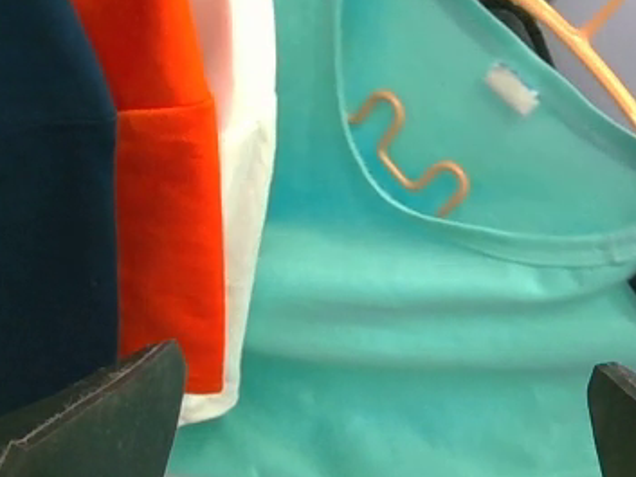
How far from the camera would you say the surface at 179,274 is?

About 27.2 cm from the camera.

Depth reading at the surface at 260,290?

The depth is 36.9 cm.

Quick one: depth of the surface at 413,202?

Approximately 35.7 cm.

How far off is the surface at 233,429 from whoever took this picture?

Its depth is about 43.8 cm.

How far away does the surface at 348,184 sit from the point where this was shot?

34.9 cm.

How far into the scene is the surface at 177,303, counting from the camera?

It's 27.9 cm away.

